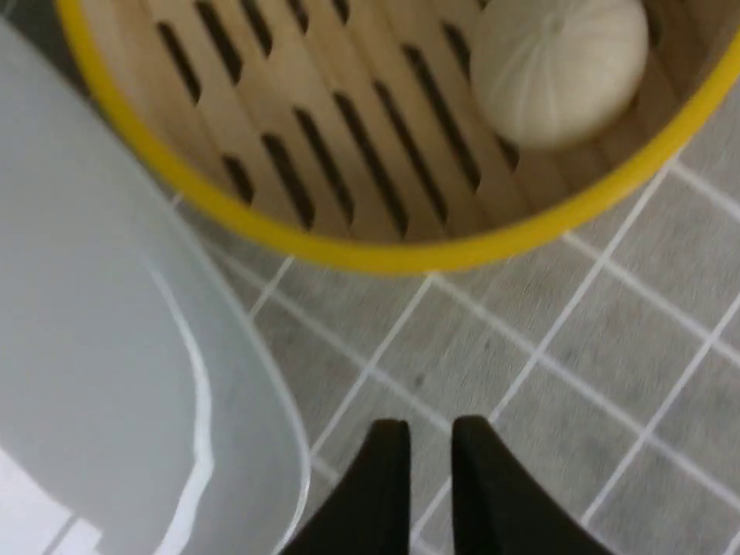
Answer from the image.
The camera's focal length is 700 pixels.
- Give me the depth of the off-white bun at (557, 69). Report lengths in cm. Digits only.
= 20.0
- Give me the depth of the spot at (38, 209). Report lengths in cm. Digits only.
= 27.7
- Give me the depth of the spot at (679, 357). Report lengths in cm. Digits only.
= 25.6
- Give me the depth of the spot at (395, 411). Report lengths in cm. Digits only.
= 26.6
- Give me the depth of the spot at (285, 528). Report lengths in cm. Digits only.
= 24.3
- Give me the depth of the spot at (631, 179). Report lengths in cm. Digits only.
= 19.6
